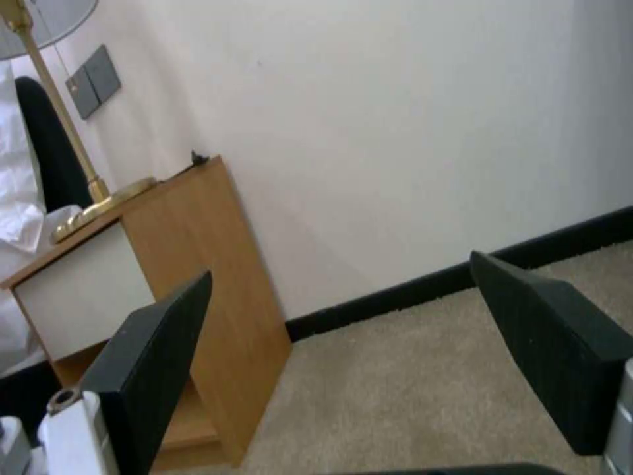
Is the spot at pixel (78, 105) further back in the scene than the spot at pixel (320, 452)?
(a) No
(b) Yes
b
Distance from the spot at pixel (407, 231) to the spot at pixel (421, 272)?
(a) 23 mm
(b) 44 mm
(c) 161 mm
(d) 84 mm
d
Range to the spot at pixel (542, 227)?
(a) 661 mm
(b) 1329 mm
a
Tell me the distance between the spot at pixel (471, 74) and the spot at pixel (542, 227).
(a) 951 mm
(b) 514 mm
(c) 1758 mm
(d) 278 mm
d
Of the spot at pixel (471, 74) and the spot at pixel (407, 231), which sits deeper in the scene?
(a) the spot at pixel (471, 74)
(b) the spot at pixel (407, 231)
b
